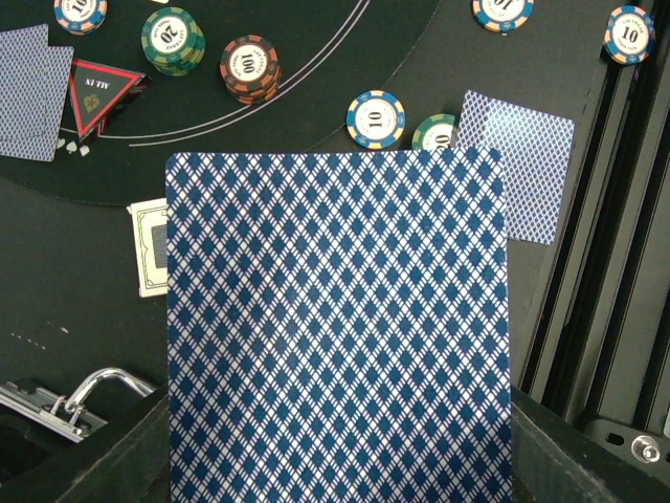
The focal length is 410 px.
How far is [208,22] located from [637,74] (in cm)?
30.9

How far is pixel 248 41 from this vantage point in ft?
0.922

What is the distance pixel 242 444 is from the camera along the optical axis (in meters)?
0.072

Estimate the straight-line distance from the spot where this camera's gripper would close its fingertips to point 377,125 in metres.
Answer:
0.222

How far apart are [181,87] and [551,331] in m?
0.314

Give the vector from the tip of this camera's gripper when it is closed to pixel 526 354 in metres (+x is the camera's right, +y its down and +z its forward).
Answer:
(0.128, 0.035, 0.182)

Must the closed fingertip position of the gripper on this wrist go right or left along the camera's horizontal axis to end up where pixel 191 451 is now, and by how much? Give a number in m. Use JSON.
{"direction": "left", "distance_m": 0.026}

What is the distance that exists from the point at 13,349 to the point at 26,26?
245 millimetres

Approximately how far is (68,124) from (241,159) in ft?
1.002

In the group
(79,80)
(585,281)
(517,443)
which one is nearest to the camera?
(517,443)

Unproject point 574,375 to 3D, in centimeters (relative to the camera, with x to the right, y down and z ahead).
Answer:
(15.4, 7.8, 26.2)

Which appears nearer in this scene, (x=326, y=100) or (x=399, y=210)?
(x=399, y=210)

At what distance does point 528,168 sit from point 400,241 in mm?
233

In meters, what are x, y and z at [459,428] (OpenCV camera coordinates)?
(0.021, 0.030, 0.071)

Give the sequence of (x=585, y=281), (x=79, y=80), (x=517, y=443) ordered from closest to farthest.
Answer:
(x=517, y=443) → (x=585, y=281) → (x=79, y=80)

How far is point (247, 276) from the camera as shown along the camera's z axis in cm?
7.3

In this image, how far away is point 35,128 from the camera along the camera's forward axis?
303mm

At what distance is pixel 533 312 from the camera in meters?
0.278

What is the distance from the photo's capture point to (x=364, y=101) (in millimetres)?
282

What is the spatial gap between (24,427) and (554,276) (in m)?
0.362

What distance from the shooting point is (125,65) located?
0.995 feet

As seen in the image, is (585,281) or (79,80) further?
(79,80)

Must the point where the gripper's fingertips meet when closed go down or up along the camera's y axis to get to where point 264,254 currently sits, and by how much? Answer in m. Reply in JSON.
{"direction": "up", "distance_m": 0.033}

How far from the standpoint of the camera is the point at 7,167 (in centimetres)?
30.8

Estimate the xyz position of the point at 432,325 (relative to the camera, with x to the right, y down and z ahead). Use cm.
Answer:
(1.7, 1.2, 7.2)

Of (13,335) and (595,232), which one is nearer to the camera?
(595,232)

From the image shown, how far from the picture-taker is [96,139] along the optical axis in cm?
30.2
